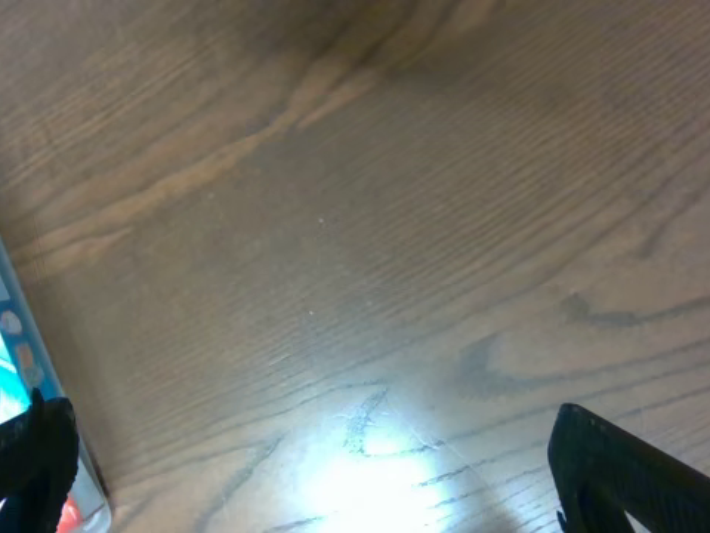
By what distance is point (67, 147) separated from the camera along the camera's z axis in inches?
13.34

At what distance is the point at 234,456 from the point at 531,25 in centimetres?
35.0

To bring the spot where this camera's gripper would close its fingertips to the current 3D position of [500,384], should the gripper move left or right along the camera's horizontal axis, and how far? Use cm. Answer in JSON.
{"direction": "right", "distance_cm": 10.2}

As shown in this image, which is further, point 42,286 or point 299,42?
point 42,286

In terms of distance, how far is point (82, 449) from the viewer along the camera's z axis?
346 mm

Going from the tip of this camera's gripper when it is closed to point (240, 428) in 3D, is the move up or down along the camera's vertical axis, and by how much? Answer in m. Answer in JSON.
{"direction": "down", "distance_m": 0.081}

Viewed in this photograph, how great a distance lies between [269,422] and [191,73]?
0.253 meters

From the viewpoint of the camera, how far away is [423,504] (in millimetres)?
327

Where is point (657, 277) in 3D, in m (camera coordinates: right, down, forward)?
(0.185, 0.007, 0.310)

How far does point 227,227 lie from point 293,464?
17.2 cm

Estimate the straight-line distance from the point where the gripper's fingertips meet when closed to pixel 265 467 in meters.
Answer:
0.270

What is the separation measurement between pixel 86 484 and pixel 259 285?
0.672 ft

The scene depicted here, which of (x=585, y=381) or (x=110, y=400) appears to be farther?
(x=110, y=400)

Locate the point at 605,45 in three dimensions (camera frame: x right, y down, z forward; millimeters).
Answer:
(153, -136, 307)

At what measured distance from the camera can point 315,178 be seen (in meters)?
0.325

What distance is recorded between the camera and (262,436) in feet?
1.098

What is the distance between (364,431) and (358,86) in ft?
0.762

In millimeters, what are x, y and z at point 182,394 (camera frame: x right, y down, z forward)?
(-125, 93, 339)

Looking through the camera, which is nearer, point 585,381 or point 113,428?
point 585,381

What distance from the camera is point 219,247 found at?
33.2cm

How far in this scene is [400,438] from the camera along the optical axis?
0.327 meters

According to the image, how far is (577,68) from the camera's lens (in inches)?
12.17

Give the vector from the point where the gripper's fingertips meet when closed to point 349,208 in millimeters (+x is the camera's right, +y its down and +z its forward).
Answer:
(5, -74, 229)

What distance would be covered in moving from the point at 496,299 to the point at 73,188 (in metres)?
0.312

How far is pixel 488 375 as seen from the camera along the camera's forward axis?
0.321 meters
